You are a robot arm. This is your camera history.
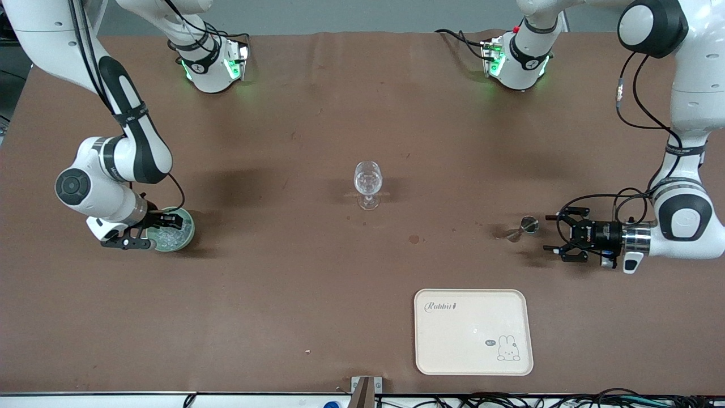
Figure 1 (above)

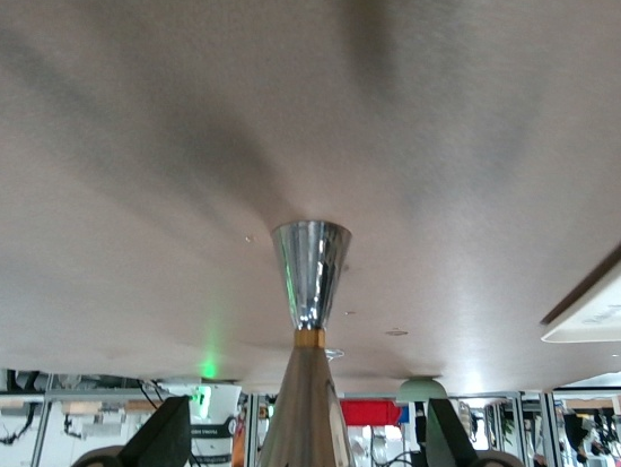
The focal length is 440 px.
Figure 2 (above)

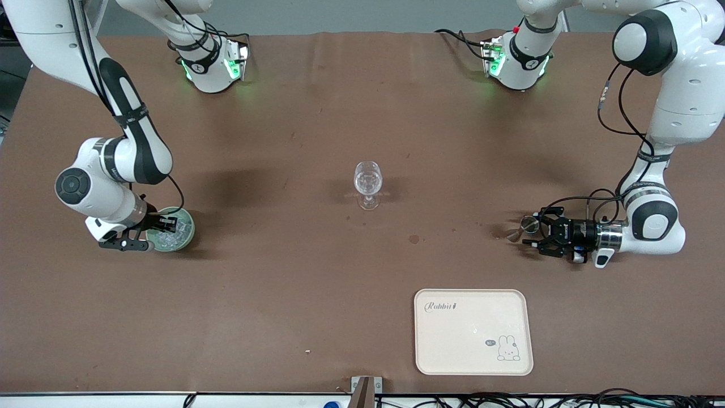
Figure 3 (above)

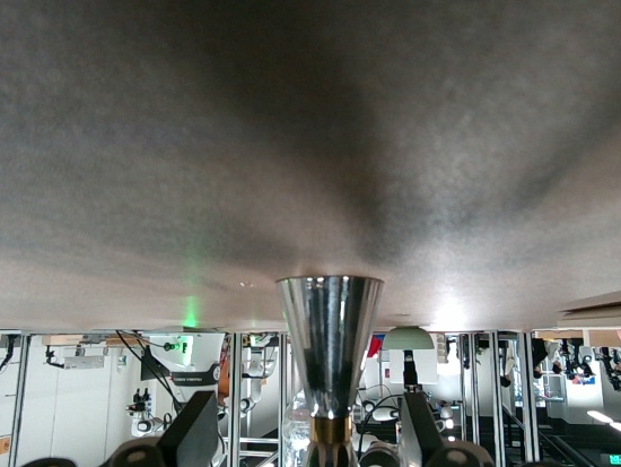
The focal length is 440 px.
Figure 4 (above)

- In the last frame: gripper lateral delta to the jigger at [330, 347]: right by 0.9 cm
